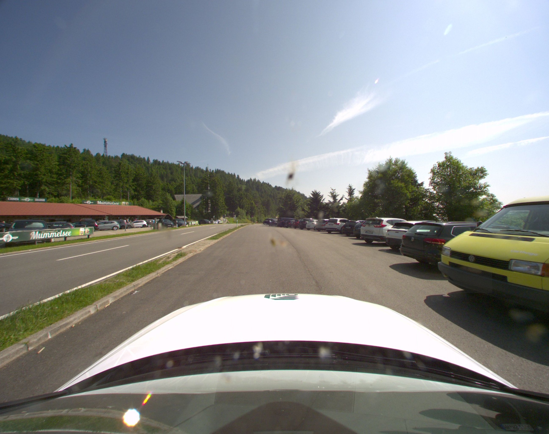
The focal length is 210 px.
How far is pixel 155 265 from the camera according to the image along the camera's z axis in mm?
6040

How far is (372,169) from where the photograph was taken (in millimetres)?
24606

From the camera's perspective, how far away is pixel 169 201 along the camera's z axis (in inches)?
2916

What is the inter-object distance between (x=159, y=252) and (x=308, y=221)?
22.1 meters

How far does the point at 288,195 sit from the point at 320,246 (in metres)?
40.3

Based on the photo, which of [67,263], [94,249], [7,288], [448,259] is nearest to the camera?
[448,259]

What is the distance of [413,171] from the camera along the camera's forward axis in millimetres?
23000

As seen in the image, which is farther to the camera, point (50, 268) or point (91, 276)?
point (50, 268)

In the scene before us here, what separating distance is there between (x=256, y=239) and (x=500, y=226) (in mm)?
12099

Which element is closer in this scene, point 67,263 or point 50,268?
point 50,268

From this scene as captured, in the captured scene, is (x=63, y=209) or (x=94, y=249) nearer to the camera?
(x=94, y=249)

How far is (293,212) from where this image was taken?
50311 mm

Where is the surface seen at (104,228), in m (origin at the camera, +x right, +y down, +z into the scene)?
(-25.77, 1.84, 30.50)

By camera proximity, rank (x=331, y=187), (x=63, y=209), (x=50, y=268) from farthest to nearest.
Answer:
(x=63, y=209), (x=331, y=187), (x=50, y=268)

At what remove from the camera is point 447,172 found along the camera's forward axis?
20.9 metres

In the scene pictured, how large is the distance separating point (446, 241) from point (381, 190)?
21.0 meters

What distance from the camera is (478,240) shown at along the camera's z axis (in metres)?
3.56

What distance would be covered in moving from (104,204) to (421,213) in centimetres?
7306

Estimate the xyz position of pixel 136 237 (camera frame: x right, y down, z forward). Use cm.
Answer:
(-1216, 179, 1757)

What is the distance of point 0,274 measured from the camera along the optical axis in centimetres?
578

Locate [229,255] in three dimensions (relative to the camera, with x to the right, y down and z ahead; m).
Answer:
(-1.98, 1.58, 8.39)

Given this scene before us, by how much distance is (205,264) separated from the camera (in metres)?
6.76

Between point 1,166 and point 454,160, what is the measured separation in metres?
100
